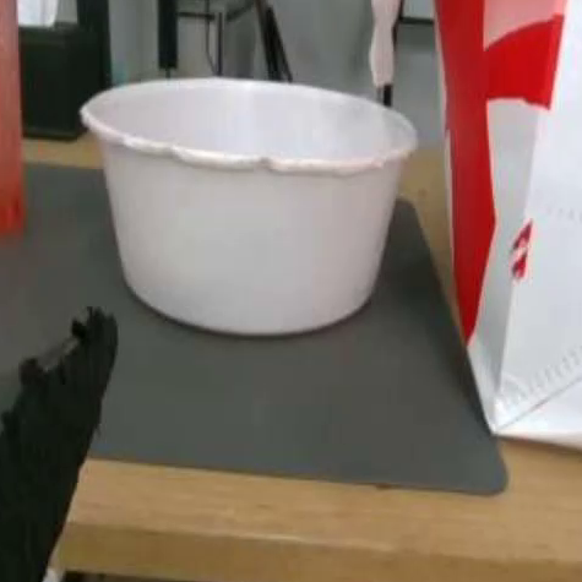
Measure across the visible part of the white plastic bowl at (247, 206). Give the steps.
True size ≈ 18.5 cm
Endpoints: (108, 191), (389, 223)
Apparent size = sqrt((389 - 108)^2 + (223 - 191)^2) = 283 px
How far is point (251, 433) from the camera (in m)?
0.314
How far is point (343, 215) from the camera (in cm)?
37.1
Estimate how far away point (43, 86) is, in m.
0.711
